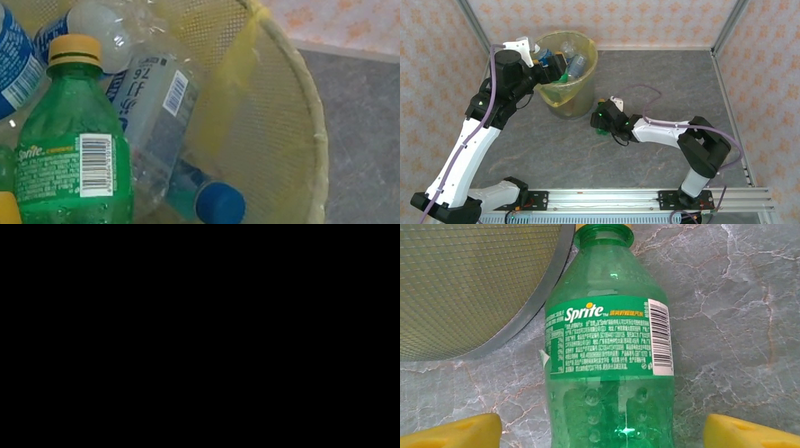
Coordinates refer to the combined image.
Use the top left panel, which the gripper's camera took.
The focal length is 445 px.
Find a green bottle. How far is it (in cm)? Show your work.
Location: (77, 194)
Edge pixels: (16, 176), (131, 176)
Span in pixels = 131 - 16 = 115 px
Physical span ≈ 5.6 cm
Depth = focal length · physical span / span in pixels = 445 · 5.6 / 115 = 21.7 cm
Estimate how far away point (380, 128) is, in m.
0.747
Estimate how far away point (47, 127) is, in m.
0.229
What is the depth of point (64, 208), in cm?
21.0
